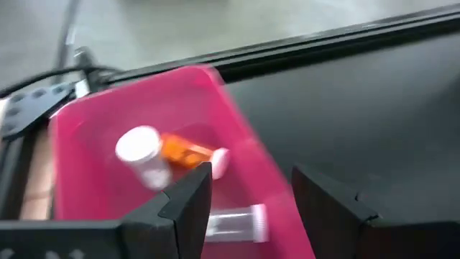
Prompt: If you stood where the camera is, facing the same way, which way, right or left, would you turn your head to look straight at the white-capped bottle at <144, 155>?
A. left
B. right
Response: A

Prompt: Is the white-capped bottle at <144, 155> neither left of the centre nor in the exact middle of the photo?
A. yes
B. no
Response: B

